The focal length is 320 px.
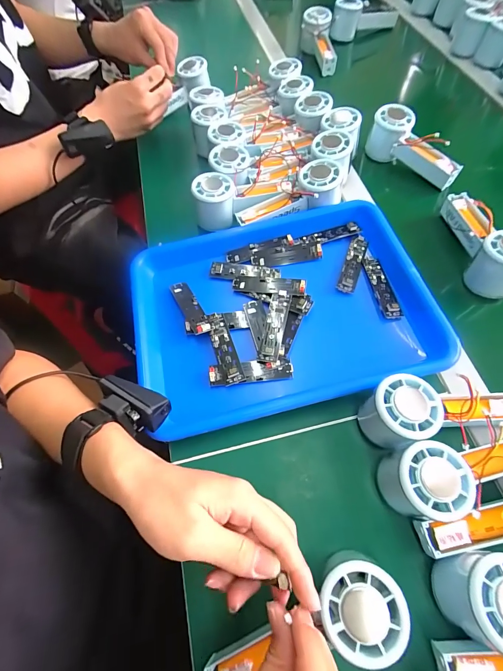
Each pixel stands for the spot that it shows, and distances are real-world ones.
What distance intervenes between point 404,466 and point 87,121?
612 millimetres

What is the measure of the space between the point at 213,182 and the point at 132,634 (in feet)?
1.815

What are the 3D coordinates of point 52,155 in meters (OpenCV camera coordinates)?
(-0.303, -0.274, 0.489)

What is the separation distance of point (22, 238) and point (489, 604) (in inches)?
29.71

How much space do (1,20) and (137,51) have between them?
0.710 feet

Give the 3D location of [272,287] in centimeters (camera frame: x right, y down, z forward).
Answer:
(2.6, -5.9, 40.2)

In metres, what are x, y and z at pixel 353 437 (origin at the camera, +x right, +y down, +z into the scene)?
(0.104, 0.105, 0.328)

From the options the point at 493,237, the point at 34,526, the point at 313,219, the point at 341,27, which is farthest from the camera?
the point at 341,27

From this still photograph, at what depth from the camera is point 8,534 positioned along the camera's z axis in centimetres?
20.6

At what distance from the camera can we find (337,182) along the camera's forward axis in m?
0.417

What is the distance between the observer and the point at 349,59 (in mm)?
758

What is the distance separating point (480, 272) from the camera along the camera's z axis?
39.1cm

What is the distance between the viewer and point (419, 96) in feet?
2.555

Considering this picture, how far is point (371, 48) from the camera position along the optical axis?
2.435 feet

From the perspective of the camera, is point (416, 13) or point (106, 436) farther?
point (416, 13)

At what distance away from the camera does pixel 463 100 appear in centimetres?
68.2

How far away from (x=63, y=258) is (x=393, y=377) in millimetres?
576

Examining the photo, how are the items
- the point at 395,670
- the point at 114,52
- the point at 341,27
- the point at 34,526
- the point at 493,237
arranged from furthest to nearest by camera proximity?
the point at 341,27
the point at 114,52
the point at 493,237
the point at 395,670
the point at 34,526

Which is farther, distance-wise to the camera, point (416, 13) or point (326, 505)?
point (416, 13)

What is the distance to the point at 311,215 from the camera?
43.3 cm

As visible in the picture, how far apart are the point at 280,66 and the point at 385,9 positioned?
0.336 meters

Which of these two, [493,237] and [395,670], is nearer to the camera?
[395,670]

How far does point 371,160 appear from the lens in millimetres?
539
